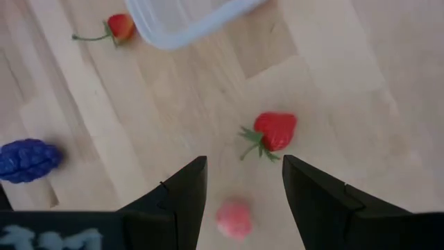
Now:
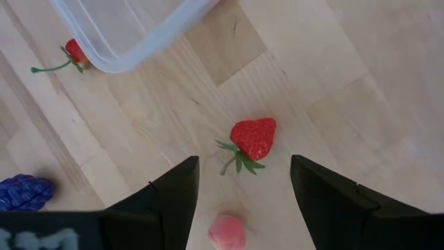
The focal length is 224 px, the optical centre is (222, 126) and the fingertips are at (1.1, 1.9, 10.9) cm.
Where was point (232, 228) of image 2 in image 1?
[239, 214]
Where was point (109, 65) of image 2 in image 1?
[156, 40]
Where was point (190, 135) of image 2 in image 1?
[212, 120]
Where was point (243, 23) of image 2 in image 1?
[280, 26]
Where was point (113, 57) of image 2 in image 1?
[160, 34]
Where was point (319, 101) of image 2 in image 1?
[339, 106]
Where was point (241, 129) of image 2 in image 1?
[265, 120]
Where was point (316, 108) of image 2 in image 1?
[335, 112]
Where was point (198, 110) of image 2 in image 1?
[223, 99]
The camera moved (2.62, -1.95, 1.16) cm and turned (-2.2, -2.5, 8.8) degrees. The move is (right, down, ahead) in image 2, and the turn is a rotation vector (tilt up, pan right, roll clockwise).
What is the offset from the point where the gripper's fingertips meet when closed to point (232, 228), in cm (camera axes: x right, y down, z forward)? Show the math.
Same point in image 1: (239, 214)
Lens distortion: small
Corrected for the turn = (239, 214) rotated by (2.2, 2.5, -8.8) degrees = (261, 200)
Shift in x = 261 − 232 = 29 px
Pixels from centre = 261 − 222 = 39 px
Depth = (focal length × move right − pixels from centre × move ahead) / shift = (224 × 2.62 − 39 × 1.16) / 29 = (586.88 − 45.24) / 29 = 541.64 / 29 = 18.7 cm
Right of the camera = (x − centre x) × depth / focal length = (232 − 222) × 18.7 / 224 = 0.8 cm
Down from the camera = (y − centre y) × depth / focal length = (228 − 126) × 18.7 / 224 = 8.5 cm
From the fingertips = (right, down, depth) − fingertips = (0.8, 8.5, 18.7) − (1.1, 1.9, 10.9) = (-0.3, 6.6, 7.8) cm
Would closing now pinch that exact spot? no
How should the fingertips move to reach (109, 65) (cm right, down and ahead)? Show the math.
Same point in image 1: (156, 40)
Lens distortion: small
Corrected for the turn = (156, 40) rotated by (2.2, 2.5, -8.8) degrees = (153, 42)
Shift in x = 153 − 109 = 44 px
Pixels from centre = 153 − 222 = -69 px
Depth = (focal length × move right − pixels from centre × move ahead) / shift = (224 × 2.62 − (-69) × 1.16) / 44 = (586.88 − (-80.04)) / 44 = 666.92 / 44 = 15.2 cm
Right of the camera = (x − centre x) × depth / focal length = (109 − 222) × 15.2 / 224 = -7.7 cm
Down from the camera = (y − centre y) × depth / focal length = (65 − 126) × 15.2 / 224 = -4.1 cm
From the fingertips = (right, down, depth) − fingertips = (-7.7, -4.1, 15.2) − (1.1, 1.9, 10.9) = (-8.8, -6.0, 4.3) cm
Would closing now pinch that exact spot? no
